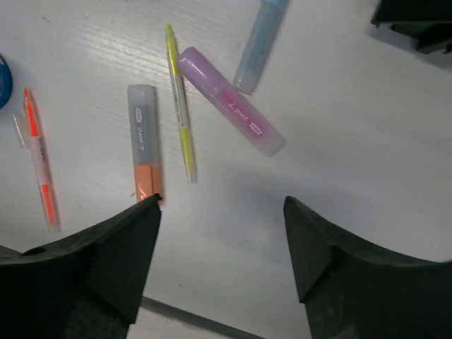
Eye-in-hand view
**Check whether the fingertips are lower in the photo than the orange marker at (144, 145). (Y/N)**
Y.

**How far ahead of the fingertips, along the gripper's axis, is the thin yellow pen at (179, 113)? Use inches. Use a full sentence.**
To be level with the thin yellow pen at (179, 113), the gripper must still advance 4.8 in.

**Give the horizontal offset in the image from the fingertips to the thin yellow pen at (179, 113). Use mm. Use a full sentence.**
Centering the tool tip on the thin yellow pen at (179, 113) calls for a sideways translation of 44 mm to the left.

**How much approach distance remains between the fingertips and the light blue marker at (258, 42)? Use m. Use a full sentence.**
Moving straight along its axis, the tool tip reaches the level of the light blue marker at (258, 42) after 0.150 m.

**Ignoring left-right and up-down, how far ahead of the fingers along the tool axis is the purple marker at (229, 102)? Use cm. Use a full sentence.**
To be level with the purple marker at (229, 102), the gripper must still advance 11.8 cm.

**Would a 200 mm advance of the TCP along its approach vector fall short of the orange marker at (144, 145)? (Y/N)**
N

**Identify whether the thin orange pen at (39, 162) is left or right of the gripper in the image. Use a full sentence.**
To line up with the thin orange pen at (39, 162), the gripper must shift left.

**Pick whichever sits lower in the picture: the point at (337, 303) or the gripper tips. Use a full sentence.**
The point at (337, 303) is lower in the picture.

